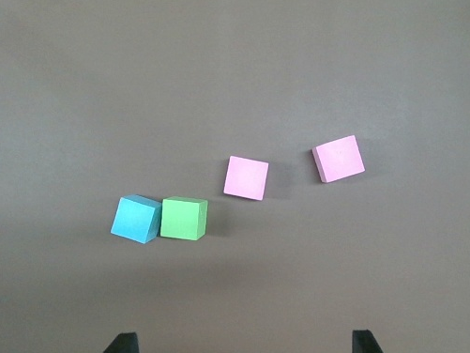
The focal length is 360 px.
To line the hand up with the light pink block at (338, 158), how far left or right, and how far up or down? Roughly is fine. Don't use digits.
Twelve centimetres right and eight centimetres up
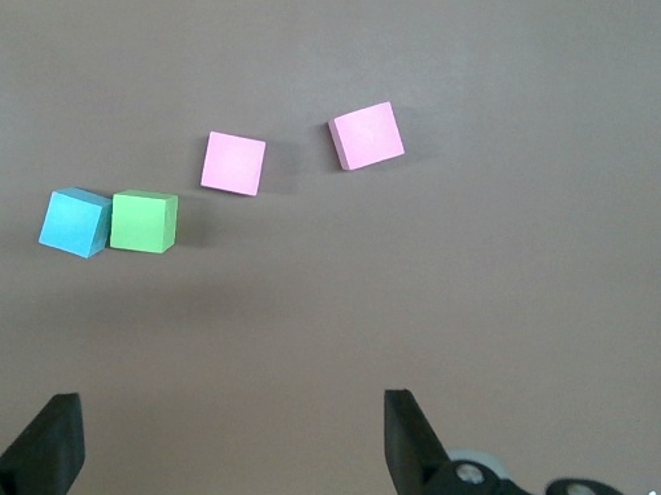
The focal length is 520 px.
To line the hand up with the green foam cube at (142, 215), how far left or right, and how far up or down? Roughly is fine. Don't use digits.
Twelve centimetres left and one centimetre up
